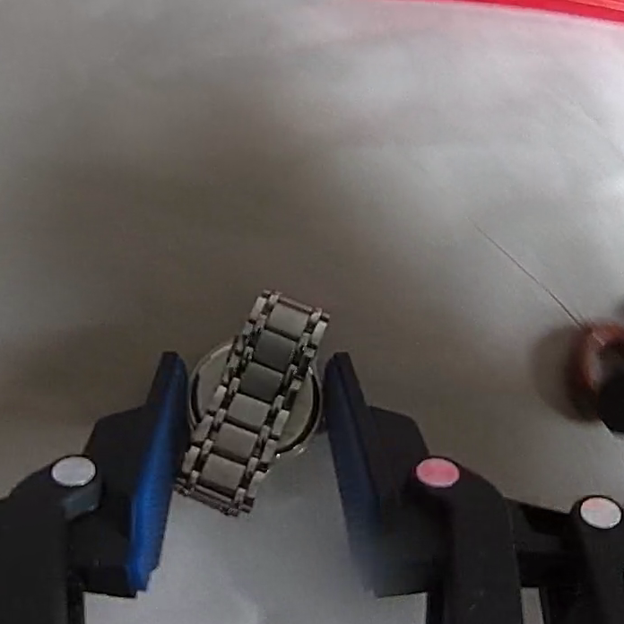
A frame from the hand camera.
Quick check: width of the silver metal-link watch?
approximately 0.6 inches

